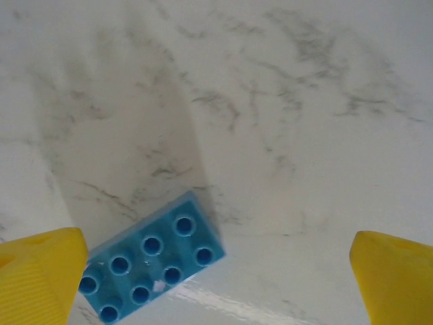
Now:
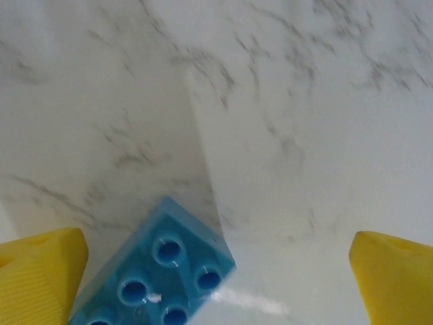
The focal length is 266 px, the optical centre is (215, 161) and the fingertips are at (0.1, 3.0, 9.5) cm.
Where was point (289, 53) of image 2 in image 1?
[282, 91]
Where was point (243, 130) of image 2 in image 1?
[246, 149]
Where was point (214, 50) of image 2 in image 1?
[224, 91]
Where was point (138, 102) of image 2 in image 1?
[169, 130]
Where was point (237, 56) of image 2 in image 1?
[241, 95]
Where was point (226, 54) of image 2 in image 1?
[233, 94]
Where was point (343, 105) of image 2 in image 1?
[326, 130]
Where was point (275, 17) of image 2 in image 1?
[270, 66]
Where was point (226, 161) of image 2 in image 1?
[233, 173]
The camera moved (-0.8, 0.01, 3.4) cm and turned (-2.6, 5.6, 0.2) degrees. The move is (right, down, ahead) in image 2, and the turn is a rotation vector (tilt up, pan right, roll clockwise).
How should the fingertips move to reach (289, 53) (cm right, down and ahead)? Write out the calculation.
Match in image 1: (282, 91)
Lens distortion: small
Without the rotation = (282, 91) rotated by (2.6, -5.6, -0.2) degrees = (255, 79)
Shift in x = 255 − 289 = -34 px
Pixels from centre = 255 − 215 = 40 px
Depth = (focal length × move right − pixels from centre × move ahead) / shift = (266 × (-0.8) − 40 × 3.4) / (-34) = (-212.8 − 136) / (-34) = -348.8 / (-34) = 10.3 cm
Right of the camera = (x − centre x) × depth / focal length = (289 − 215) × 10.3 / 266 = 2.9 cm
Down from the camera = (y − centre y) × depth / focal length = (53 − 161) × 10.3 / 266 = -4.2 cm
From the fingertips = (right, down, depth) − fingertips = (2.9, -4.2, 10.3) − (0.1, 3.0, 9.5) = (2.8, -7.2, 0.8) cm
Between the fingers? no
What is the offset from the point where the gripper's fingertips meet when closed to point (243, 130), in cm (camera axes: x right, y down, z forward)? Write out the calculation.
Match in image 1: (246, 149)
Lens distortion: small
Without the rotation = (246, 149) rotated by (2.6, -5.6, -0.2) degrees = (220, 137)
Shift in x = 220 − 243 = -23 px
Pixels from centre = 220 − 215 = 5 px
Depth = (focal length × move right − pixels from centre × move ahead) / shift = (266 × (-0.8) − 5 × 3.4) / (-23) = (-212.8 − 17) / (-23) = -229.8 / (-23) = 10.0 cm
Right of the camera = (x − centre x) × depth / focal length = (243 − 215) × 10.0 / 266 = 1.1 cm
Down from the camera = (y − centre y) × depth / focal length = (130 − 161) × 10.0 / 266 = -1.2 cm
From the fingertips = (right, down, depth) − fingertips = (1.1, -1.2, 10.0) − (0.1, 3.0, 9.5) = (1.0, -4.2, 0.5) cm
Between the fingers? no
